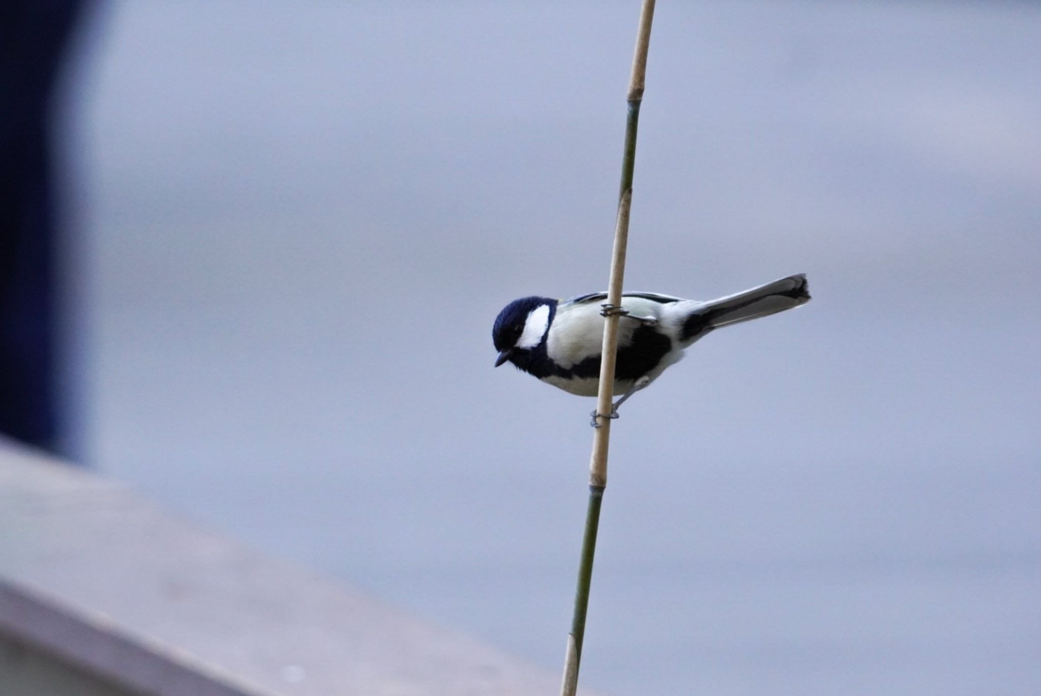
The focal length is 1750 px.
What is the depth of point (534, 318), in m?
0.757
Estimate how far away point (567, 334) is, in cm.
75.9
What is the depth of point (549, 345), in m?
0.756
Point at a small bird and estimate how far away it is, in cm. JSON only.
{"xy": [641, 332], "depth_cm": 76.0}
